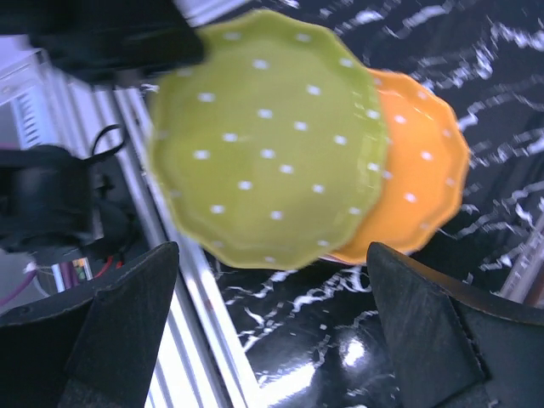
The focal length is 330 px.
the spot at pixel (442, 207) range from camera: 0.29 meters.
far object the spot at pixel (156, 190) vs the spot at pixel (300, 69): The spot at pixel (156, 190).
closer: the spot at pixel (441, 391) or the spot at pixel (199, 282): The spot at pixel (441, 391).
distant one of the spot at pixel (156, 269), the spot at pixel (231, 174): The spot at pixel (231, 174).
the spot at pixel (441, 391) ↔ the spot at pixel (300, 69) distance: 0.24 meters.
